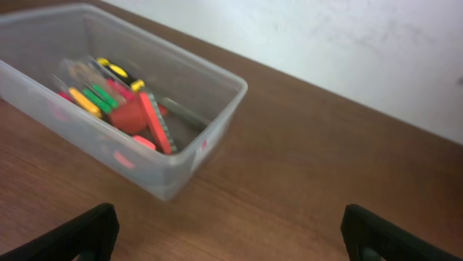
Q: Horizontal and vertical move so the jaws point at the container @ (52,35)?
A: 10.9 inches to the left / 2.2 inches up.
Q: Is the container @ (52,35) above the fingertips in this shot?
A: Yes.
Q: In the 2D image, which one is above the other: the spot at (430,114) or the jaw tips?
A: The spot at (430,114).
